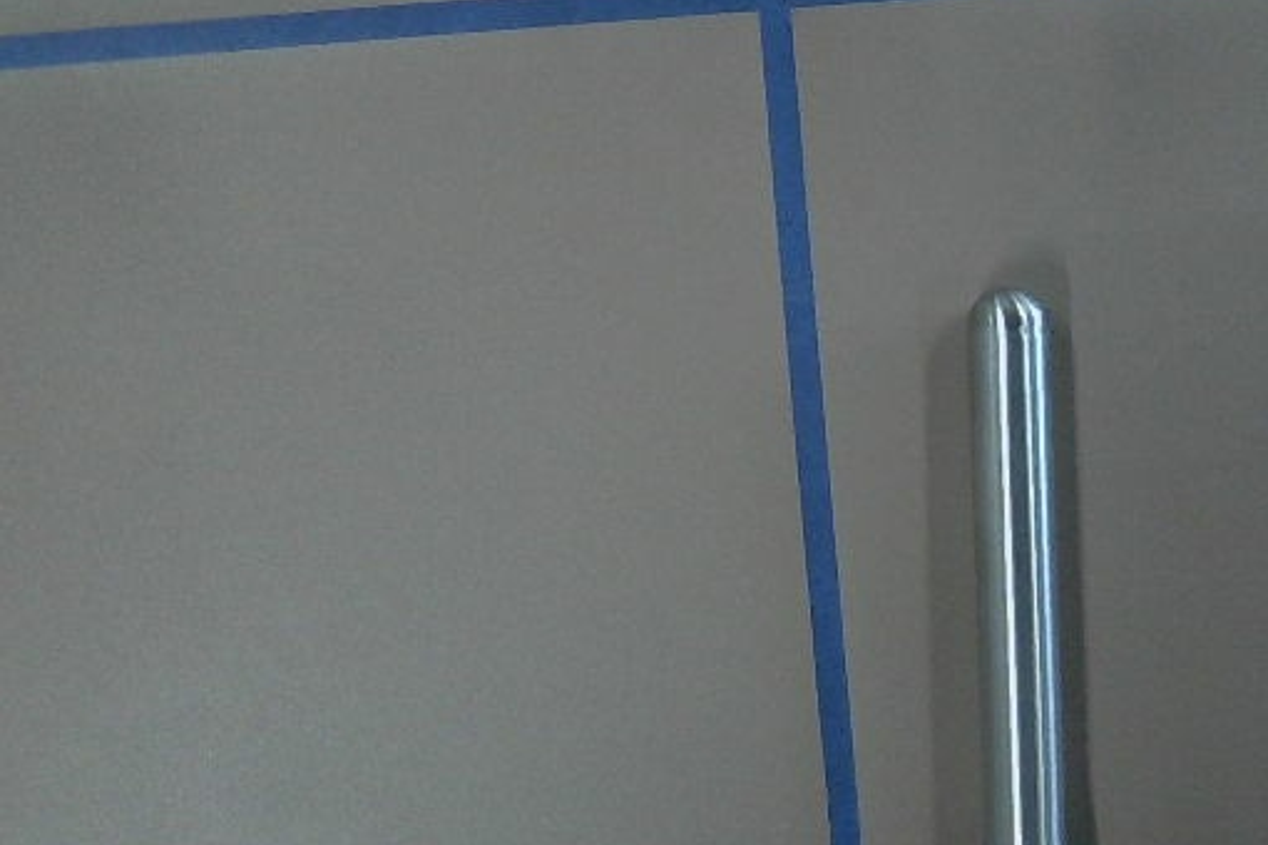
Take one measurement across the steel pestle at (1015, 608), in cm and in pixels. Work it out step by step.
Real size ≈ 2.4 cm
Edges: (980, 609), (1057, 608)
Size in the image = √((1057 - 980)² + (609 - 608)²) = 77 px
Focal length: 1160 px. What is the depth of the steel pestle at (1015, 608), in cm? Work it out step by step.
Depth = focal length · real size / size in the image = 1160 · 2.4 / 77 = 36.2 cm
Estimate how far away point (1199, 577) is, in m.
0.372
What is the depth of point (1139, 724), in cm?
37.4
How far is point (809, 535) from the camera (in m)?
0.363
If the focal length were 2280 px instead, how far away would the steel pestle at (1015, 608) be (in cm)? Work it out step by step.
Depth = focal length · real size / size in the image = 2280 · 2.4 / 77 = 71.1 cm
